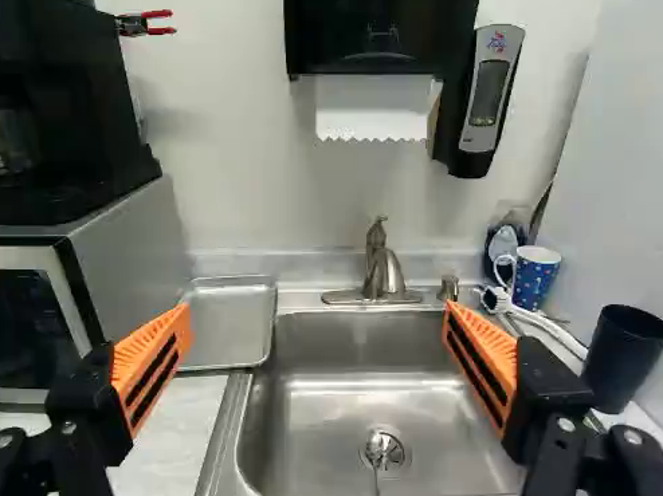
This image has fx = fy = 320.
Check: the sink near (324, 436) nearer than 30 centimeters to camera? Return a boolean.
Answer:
False
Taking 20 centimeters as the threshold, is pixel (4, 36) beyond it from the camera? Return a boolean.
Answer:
True
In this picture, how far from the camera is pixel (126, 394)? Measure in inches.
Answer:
Pixel (126, 394) has a depth from the camera of 4.6 inches.
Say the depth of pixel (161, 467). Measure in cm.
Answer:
Pixel (161, 467) lies at roughly 45.9 centimeters from the camera.
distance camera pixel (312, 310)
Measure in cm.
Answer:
Measured from the camera, pixel (312, 310) is 78.5 centimeters away.
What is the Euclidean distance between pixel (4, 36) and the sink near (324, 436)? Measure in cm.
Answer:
Going straight from pixel (4, 36) to the sink near (324, 436) covers 73.8 centimeters.
